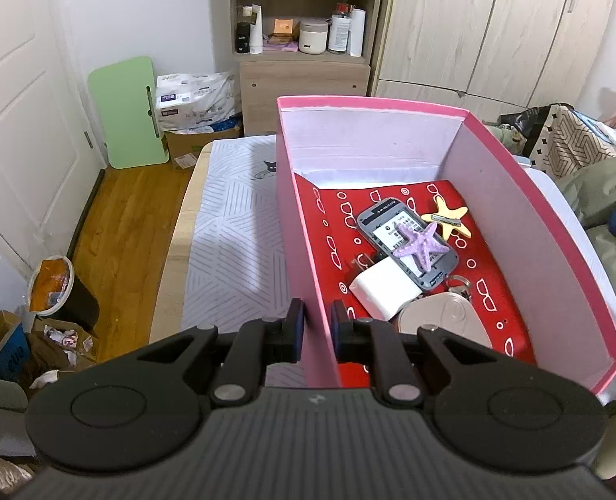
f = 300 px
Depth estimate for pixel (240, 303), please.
242 millimetres

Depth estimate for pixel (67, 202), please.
1047 millimetres

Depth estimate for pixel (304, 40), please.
859 millimetres

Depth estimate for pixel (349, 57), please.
912 millimetres

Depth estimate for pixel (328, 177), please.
311 millimetres

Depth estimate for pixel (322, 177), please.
309 millimetres

